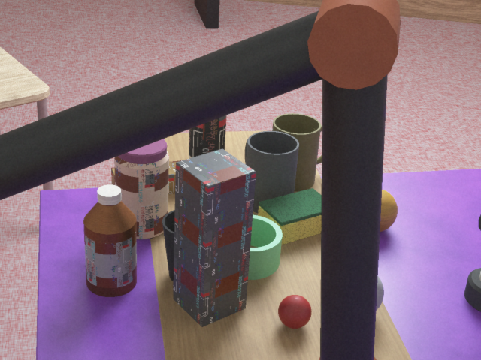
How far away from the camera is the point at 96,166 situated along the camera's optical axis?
2.802m

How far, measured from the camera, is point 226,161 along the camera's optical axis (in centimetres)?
99.3

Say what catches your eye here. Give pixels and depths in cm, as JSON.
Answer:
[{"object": "box", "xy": [212, 235], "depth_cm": 97.8}, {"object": "jar", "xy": [145, 186], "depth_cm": 115.3}]

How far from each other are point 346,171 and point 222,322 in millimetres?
483

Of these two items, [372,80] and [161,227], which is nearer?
[372,80]

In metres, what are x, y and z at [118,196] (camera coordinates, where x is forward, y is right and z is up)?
(1.037, -0.154, -0.020)

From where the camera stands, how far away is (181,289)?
3.477 ft

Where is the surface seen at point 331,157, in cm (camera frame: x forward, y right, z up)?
(62.3, 6.9, 1.7)

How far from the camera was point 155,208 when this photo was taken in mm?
1179

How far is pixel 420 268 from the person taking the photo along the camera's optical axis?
118.3 centimetres

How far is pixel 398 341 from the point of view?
104.0cm

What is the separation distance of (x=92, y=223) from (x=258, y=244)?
0.271m

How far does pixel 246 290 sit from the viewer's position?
3.488 feet

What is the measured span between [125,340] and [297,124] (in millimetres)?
520

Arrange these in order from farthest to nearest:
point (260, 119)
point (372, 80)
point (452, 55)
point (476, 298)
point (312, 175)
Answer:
point (452, 55), point (260, 119), point (312, 175), point (476, 298), point (372, 80)

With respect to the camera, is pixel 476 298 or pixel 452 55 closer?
pixel 476 298

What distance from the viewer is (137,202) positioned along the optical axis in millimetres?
1165

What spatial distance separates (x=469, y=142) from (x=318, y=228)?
2.047 meters
